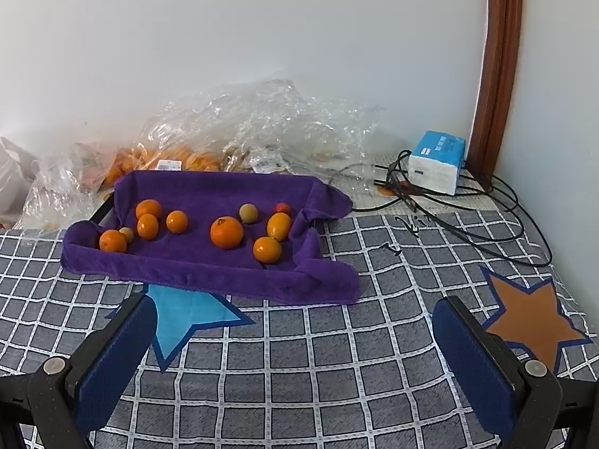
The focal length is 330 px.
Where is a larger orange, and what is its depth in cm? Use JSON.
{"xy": [225, 234], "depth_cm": 40.0}
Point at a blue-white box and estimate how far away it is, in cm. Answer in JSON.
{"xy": [436, 159], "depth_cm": 50.2}
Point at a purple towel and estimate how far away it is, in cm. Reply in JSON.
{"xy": [242, 274], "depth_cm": 34.1}
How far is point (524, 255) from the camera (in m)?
0.39
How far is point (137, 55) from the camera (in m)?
0.54
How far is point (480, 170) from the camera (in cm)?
63.5
